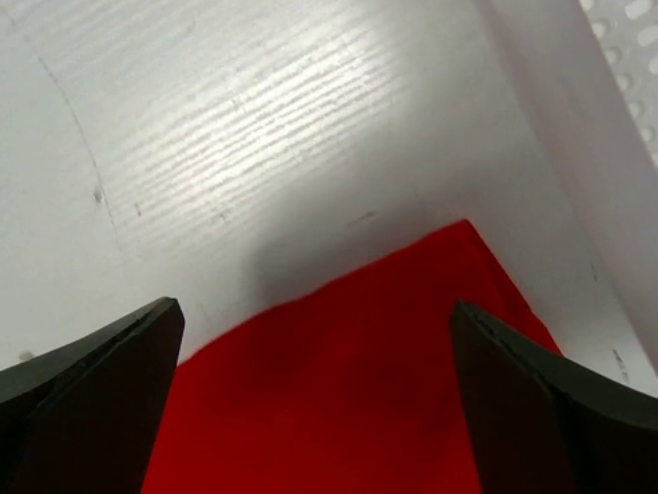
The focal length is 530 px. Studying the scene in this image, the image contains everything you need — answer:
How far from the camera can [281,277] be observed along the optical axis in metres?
0.194

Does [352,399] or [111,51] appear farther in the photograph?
[352,399]

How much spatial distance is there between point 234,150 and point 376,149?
0.050m

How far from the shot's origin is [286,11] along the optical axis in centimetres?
17.4

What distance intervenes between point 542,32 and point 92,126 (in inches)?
6.16

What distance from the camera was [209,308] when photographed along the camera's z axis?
7.79 inches

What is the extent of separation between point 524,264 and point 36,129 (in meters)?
0.181

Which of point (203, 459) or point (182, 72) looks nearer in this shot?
point (182, 72)

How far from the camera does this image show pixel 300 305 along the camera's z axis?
195 millimetres

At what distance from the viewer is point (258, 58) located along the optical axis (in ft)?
0.583

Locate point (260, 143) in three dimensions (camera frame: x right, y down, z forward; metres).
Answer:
(-0.024, -0.036, 0.184)

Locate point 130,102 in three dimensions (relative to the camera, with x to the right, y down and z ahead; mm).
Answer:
(-69, -50, 184)

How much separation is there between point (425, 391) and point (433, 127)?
9.8 cm

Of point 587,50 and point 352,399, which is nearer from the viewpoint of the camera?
point 587,50

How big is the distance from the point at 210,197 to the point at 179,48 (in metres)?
0.051

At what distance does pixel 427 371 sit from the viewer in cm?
19.7

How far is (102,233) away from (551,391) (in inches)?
6.54

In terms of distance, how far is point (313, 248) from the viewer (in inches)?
7.50

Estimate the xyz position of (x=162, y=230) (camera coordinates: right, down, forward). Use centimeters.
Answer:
(-6.1, -0.6, 19.3)

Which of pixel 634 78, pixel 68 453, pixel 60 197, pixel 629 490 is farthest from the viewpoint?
pixel 60 197

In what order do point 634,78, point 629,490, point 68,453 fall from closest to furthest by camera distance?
point 629,490 → point 68,453 → point 634,78

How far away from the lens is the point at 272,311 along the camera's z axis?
19.6 centimetres

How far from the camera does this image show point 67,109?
0.610 ft
